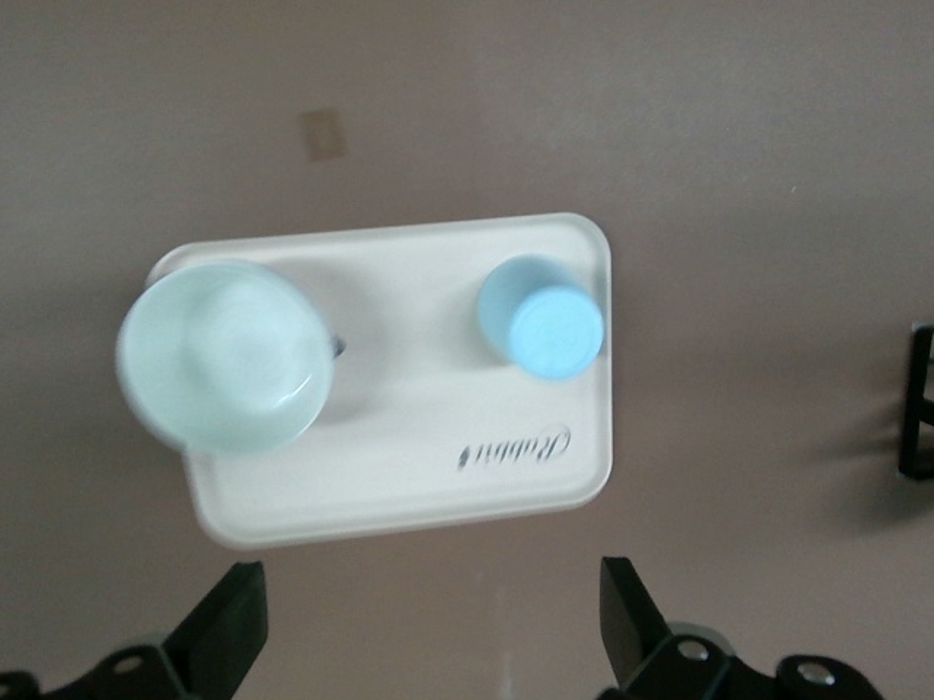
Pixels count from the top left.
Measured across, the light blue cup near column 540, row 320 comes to 6.2 cm.
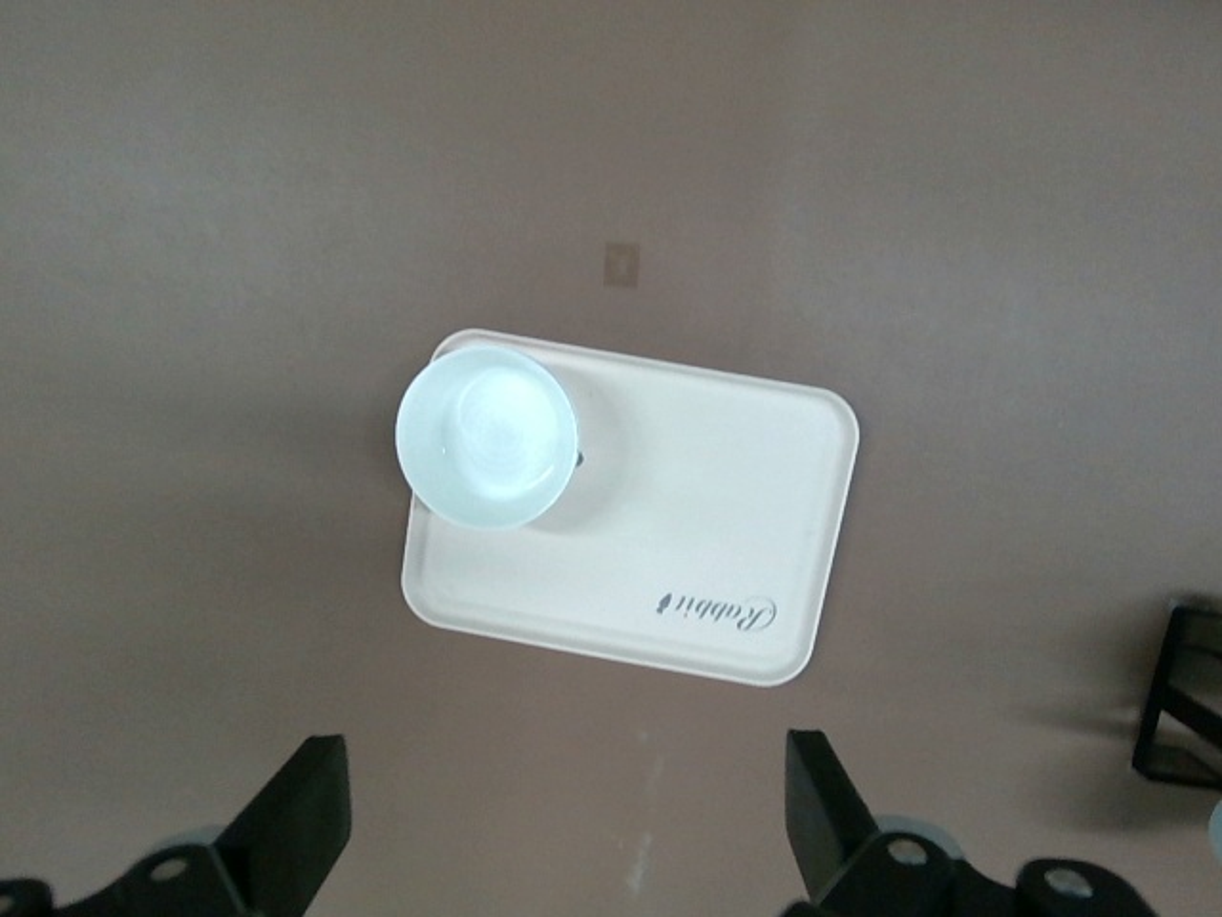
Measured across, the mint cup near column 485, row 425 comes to 11.8 cm.
